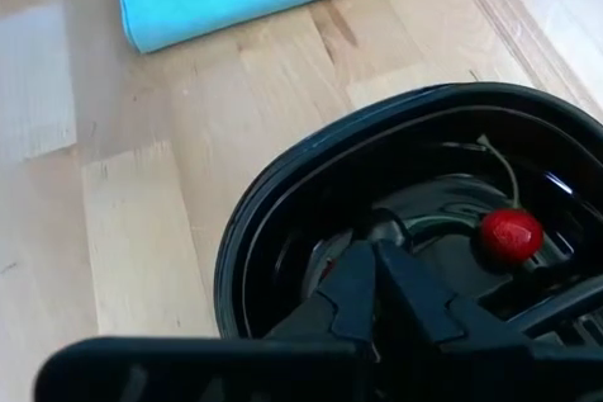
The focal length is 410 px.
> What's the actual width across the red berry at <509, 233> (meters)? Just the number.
0.025
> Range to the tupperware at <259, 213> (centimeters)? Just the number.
15.4
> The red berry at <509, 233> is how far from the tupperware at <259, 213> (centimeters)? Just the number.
10.2
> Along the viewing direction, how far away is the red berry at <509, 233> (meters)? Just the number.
0.168
